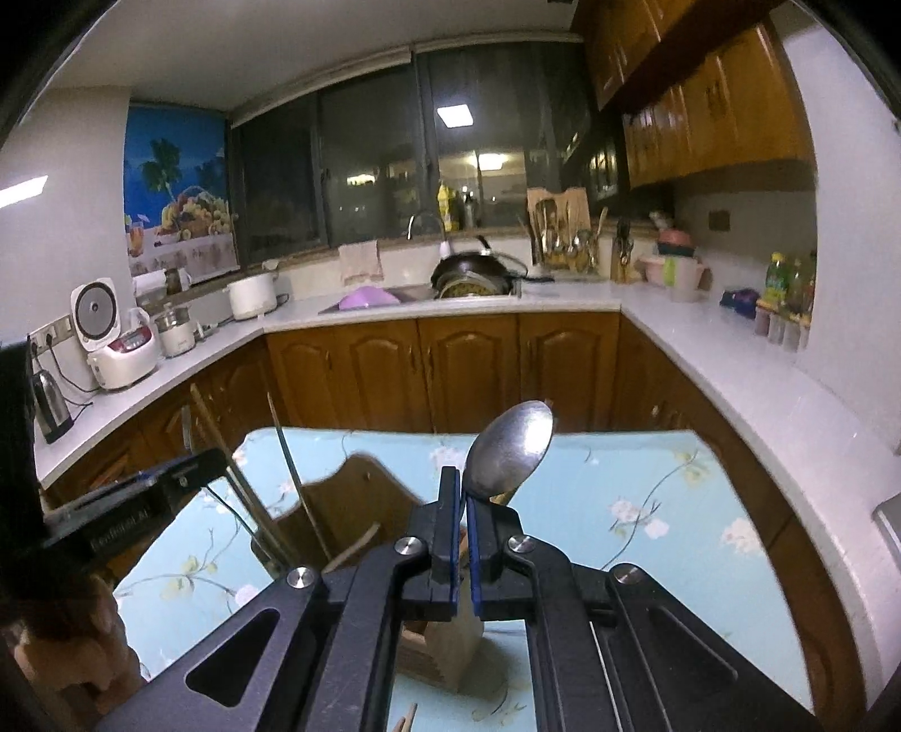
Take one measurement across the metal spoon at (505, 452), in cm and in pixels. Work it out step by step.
Actual size: about 3.8 cm
Edges: (468, 493), (548, 407)
Apparent size = sqrt((548 - 468)^2 + (493 - 407)^2) = 117 px
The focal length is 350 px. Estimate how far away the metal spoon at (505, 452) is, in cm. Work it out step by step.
Distance from the camera = focal length * actual size / apparent size = 350 * 3.8 / 117 = 11.4 cm
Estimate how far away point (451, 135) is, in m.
1.480
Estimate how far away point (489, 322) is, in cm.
116.4
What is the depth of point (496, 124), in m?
1.419
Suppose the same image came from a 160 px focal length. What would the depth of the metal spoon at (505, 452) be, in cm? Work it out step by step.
Distance from the camera = focal length * actual size / apparent size = 160 * 3.8 / 117 = 5.2 cm
